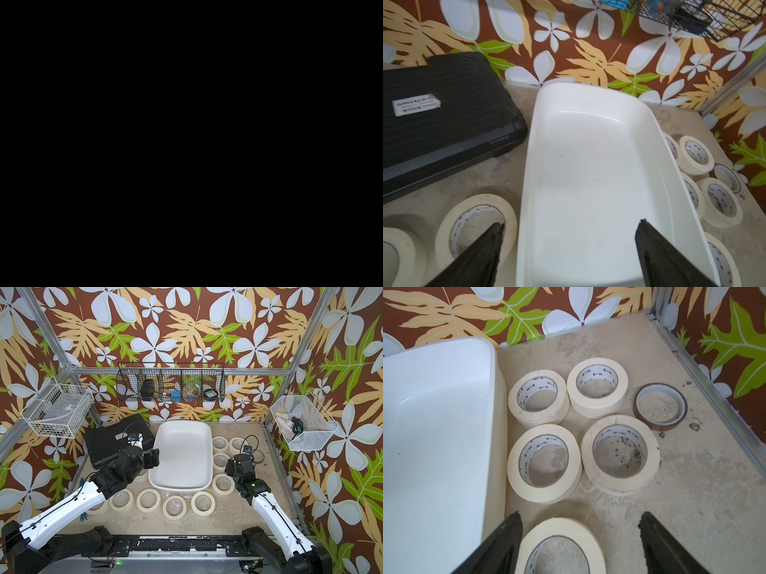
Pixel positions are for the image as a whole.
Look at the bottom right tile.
The spot at [725, 454] appears at a camera distance of 0.253 meters.
Along the camera's viewing axis, the spot at [491, 348] is 0.301 meters out.
The image puts the roll at [561, 545] at a depth of 0.233 meters.
The camera sees the spot at [477, 462] at a depth of 0.303 meters.
The distance from the camera to the spot at [580, 504] is 0.252 meters.
